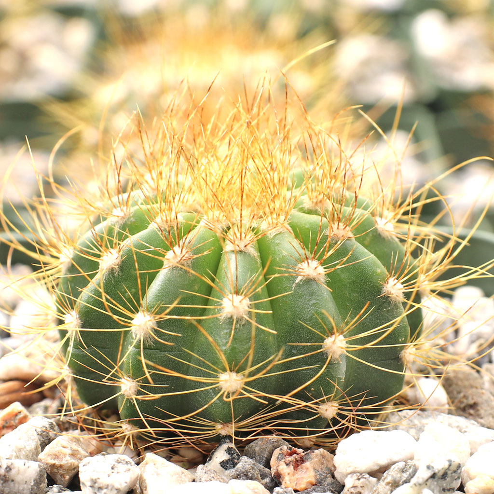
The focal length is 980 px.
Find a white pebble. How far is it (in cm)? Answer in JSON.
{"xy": [372, 452], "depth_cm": 13.7}
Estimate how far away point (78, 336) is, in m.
0.147
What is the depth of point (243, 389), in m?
0.139
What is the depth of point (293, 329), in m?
0.139
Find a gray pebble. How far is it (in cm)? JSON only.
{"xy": [264, 449], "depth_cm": 14.3}
